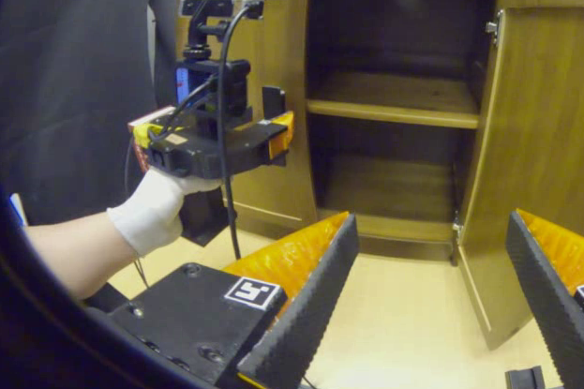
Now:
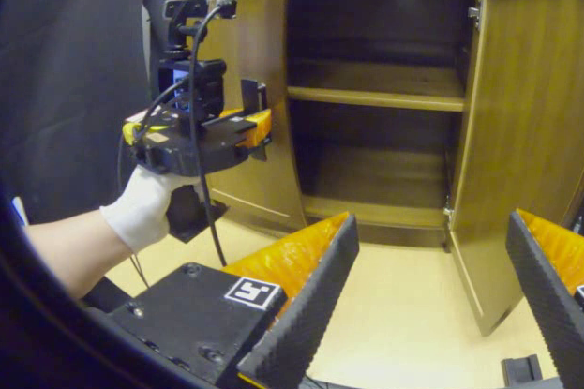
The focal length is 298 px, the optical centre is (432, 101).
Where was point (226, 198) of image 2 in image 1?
[230, 207]
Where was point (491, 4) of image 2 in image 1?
[511, 20]
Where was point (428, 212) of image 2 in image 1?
[437, 226]
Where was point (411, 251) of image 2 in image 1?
[419, 264]
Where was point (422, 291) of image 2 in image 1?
[428, 304]
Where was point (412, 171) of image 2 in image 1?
[422, 185]
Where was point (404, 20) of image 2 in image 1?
[416, 29]
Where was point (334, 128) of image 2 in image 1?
[341, 138]
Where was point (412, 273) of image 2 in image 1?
[419, 286]
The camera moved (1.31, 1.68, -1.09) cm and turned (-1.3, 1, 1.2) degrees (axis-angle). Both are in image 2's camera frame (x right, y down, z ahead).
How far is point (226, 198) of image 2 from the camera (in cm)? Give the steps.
In image 1: (230, 207)
Lens distortion: too large to triangulate
Estimated depth ≈ 52.0 cm
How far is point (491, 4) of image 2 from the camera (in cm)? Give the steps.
In image 1: (511, 20)
Lens distortion: too large to triangulate
Estimated depth ≈ 35.5 cm
